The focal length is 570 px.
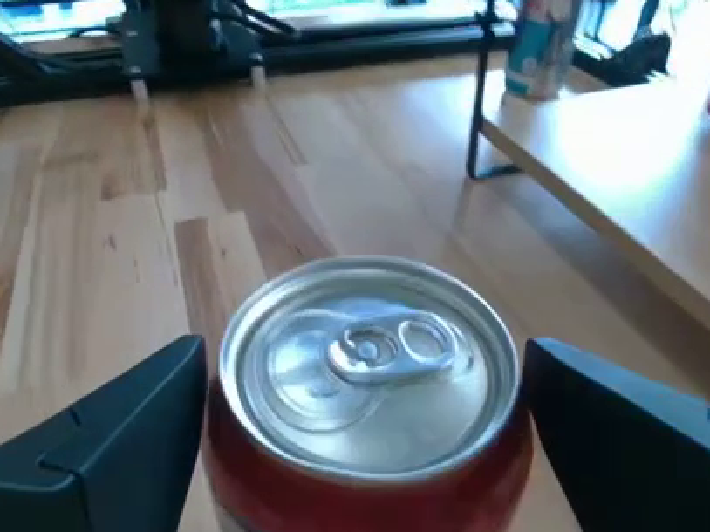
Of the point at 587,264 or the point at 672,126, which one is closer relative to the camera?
the point at 587,264

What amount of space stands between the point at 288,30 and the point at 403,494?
552mm

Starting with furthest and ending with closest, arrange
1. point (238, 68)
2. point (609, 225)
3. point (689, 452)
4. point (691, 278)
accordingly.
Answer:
point (238, 68)
point (609, 225)
point (691, 278)
point (689, 452)

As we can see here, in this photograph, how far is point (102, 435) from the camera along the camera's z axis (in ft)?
0.212

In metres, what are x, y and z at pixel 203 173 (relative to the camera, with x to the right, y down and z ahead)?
(-0.108, -0.066, 0.397)

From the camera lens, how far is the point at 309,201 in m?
0.372

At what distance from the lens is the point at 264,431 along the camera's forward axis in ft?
0.295

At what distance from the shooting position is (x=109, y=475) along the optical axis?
2.51 inches

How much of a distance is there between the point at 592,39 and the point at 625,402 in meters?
0.610

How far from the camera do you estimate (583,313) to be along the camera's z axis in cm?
29.8

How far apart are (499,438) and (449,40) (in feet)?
1.872

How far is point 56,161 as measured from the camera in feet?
1.330

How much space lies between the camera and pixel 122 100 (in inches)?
19.48

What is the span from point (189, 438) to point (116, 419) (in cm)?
2.5

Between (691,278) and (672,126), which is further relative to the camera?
(672,126)

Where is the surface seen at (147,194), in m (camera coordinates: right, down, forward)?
(-0.140, -0.048, 0.374)

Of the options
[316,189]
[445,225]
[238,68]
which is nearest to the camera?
[445,225]

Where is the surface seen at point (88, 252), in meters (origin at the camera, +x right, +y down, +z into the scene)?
(-0.157, -0.008, 0.323)

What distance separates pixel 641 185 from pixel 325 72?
337 mm

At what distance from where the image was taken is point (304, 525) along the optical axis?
0.283ft

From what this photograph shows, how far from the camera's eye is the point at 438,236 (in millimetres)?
346

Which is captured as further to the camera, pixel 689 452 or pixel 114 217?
pixel 114 217
